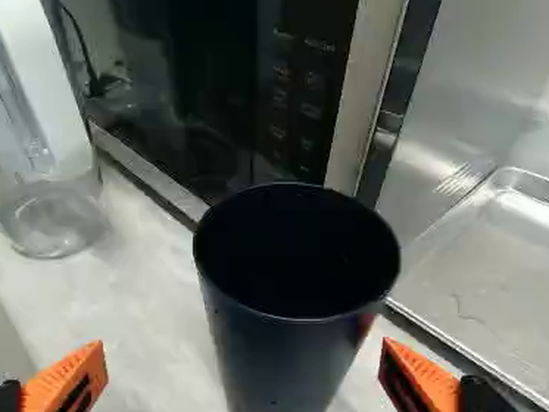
The dark blue cup @ column 286, row 373 — depth? Tell me briefly.
Along the camera's viewing axis, the dark blue cup @ column 286, row 373 is 5.7 inches out.
From the camera, how far is the surface at column 365, row 373? Tell me briefly.
The camera sees the surface at column 365, row 373 at a depth of 10.8 inches.
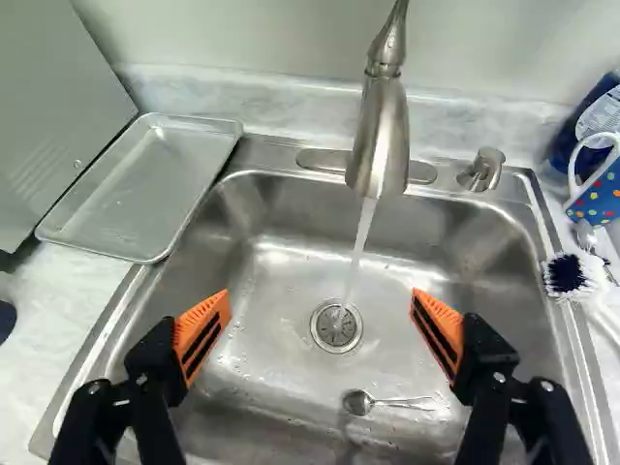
The sink @ column 275, row 290 — depth? Tell me briefly.
Along the camera's viewing axis, the sink @ column 275, row 290 is 21.0 inches out.
From the camera, how far is the surface at column 539, row 387? Tell me briefly.
The camera sees the surface at column 539, row 387 at a depth of 3.9 inches.
